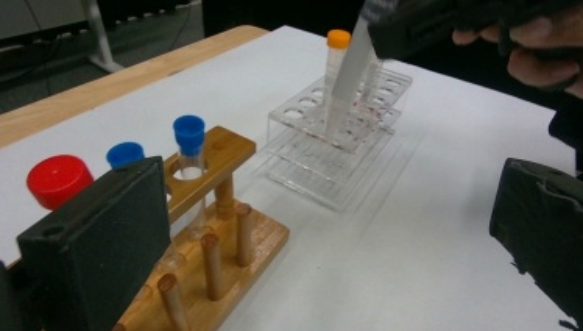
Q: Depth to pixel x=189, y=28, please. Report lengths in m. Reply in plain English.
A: Pixel x=189, y=28 sits 2.254 m from the camera.
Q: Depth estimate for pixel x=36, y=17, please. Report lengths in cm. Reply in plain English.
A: Pixel x=36, y=17 is at a depth of 143.8 cm.
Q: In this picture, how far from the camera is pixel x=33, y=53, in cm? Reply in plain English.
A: From the lens, pixel x=33, y=53 is about 179.4 cm away.
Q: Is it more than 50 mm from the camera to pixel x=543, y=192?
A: yes
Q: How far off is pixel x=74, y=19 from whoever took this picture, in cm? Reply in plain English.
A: Along the camera's viewing axis, pixel x=74, y=19 is 155.2 cm out.
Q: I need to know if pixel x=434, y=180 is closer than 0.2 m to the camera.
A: no
